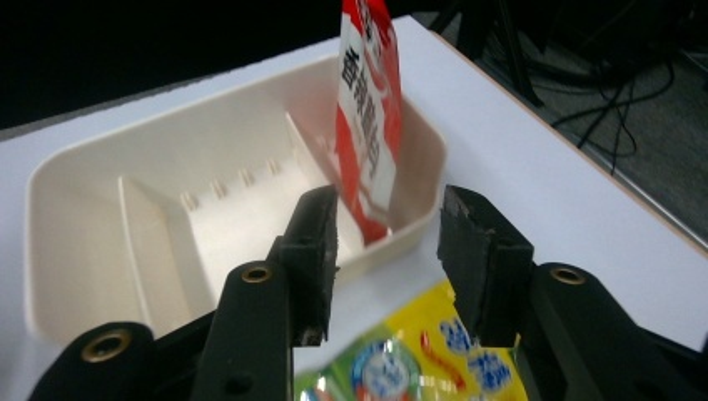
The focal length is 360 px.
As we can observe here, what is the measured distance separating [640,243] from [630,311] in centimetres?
6.0

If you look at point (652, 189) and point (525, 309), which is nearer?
point (525, 309)

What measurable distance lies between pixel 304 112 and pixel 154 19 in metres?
1.036

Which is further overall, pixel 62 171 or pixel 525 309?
pixel 62 171

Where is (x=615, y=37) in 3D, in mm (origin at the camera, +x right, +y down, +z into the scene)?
(833, -516, 1145)

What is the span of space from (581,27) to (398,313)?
4.407ft

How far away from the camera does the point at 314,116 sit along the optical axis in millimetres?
307

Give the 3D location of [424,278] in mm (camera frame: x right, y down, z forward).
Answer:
(53, 58, 266)

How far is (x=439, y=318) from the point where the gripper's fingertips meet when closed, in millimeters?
149

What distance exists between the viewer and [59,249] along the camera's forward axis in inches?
8.16

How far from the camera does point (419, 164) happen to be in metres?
0.253

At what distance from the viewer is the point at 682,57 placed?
1377mm

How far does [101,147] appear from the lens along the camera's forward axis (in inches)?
9.42

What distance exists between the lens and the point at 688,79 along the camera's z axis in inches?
52.07

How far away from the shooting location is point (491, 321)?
77mm

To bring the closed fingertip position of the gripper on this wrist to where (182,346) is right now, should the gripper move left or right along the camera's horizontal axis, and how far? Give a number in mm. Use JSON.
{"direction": "left", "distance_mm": 39}

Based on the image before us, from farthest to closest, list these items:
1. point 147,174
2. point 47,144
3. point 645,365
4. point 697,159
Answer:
point 697,159, point 47,144, point 147,174, point 645,365

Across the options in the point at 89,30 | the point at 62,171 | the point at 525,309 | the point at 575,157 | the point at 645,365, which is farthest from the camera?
the point at 89,30

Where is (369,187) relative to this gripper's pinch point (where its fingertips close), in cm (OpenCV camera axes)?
(0.0, -1.3, 9.2)

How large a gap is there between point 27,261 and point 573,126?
139.7 cm

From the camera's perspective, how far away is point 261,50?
4.195 ft

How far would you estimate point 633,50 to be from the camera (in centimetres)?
118.6

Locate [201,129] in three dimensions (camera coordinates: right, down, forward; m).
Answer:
(-0.112, -0.052, 0.266)

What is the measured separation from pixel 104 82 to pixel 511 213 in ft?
4.358

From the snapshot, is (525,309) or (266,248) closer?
(525,309)

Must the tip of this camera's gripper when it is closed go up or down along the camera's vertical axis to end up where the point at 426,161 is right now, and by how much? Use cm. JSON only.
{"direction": "up", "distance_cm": 3.2}

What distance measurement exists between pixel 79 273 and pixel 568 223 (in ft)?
1.126
